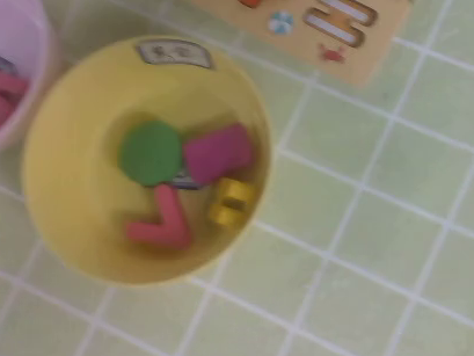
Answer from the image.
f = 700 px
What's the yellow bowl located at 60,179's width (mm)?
118 mm
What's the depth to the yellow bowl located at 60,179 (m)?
0.36 m
